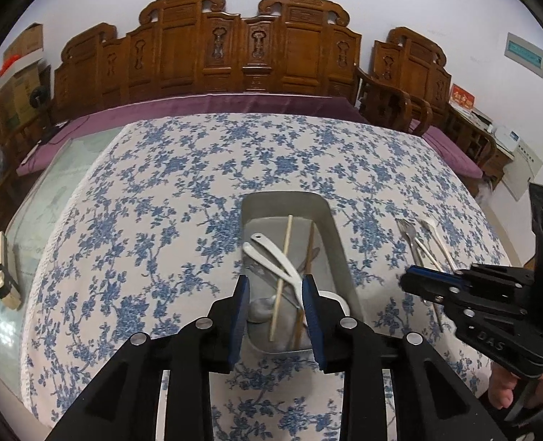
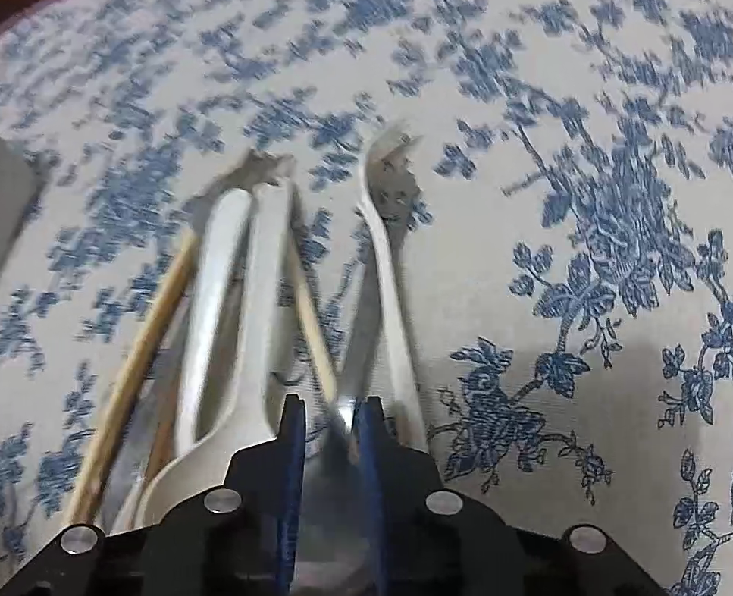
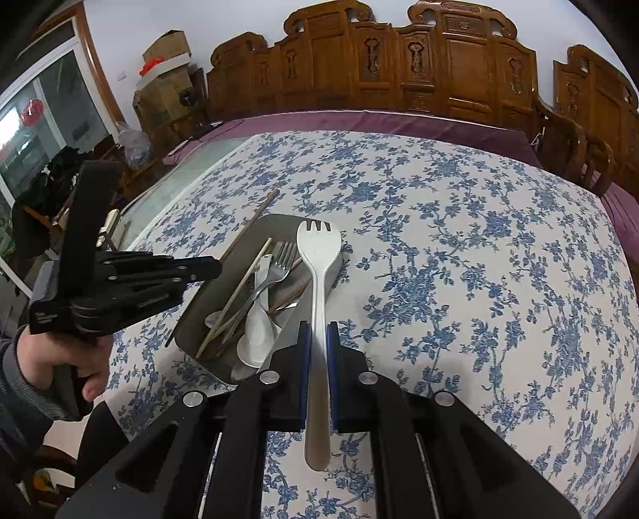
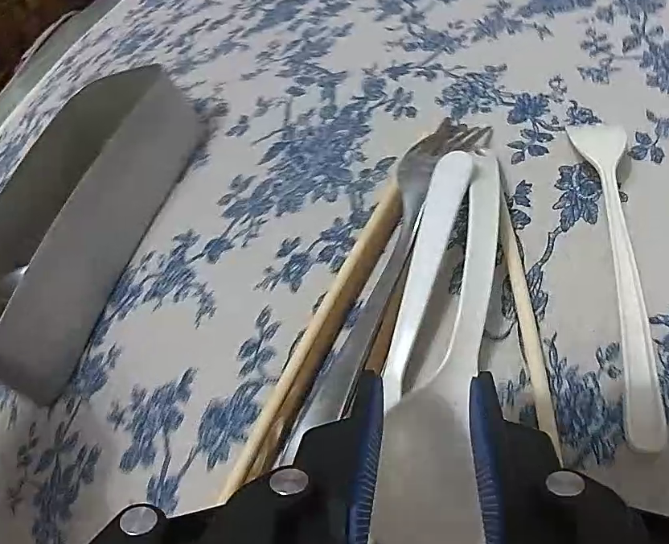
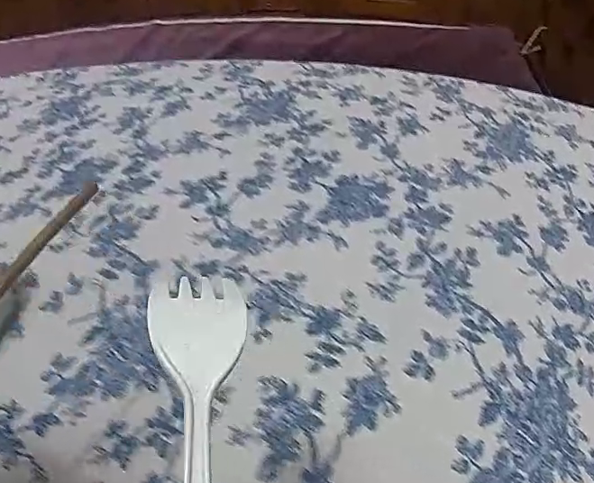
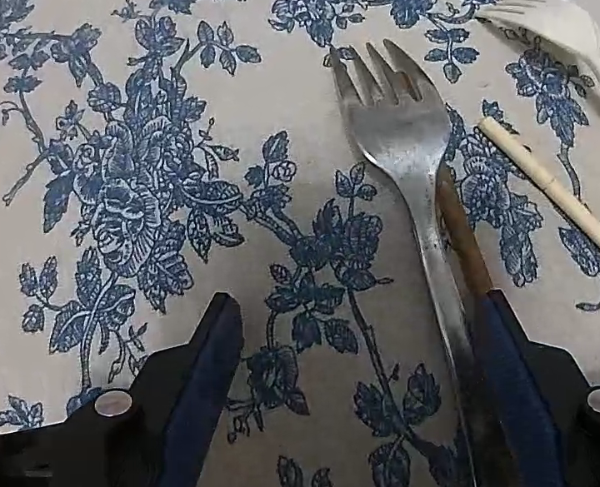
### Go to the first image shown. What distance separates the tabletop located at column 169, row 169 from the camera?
40.9 cm.

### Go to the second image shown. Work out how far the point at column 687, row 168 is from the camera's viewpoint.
The point at column 687, row 168 sits about 16.6 cm away.

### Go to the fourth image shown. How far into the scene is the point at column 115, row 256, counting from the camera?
26.1 cm.

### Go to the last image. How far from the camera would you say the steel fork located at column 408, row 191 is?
That's 13.9 cm.

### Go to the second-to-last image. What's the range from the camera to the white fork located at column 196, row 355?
Estimated at 14.0 cm.

